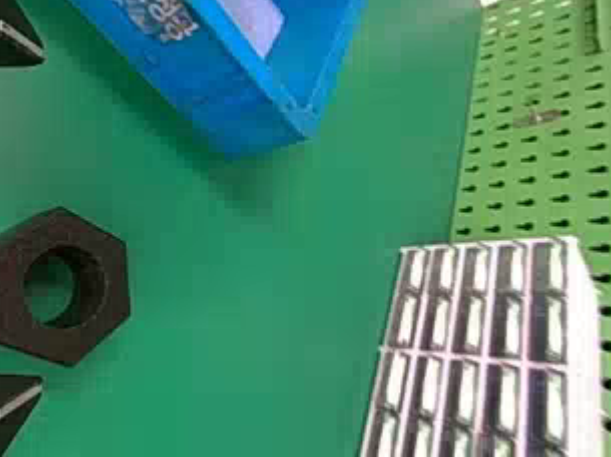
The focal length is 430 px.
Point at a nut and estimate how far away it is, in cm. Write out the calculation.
Location: (103, 307)
Edges: (48, 211), (48, 359)
Size in pixels = 359 - 211 = 148 px
Physical size: about 8.7 cm
Distance = focal length * physical size / size in pixels = 430 * 8.7 / 148 = 25.3 cm
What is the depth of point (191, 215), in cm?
39.6
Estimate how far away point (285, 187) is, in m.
0.495
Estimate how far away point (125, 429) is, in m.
0.327
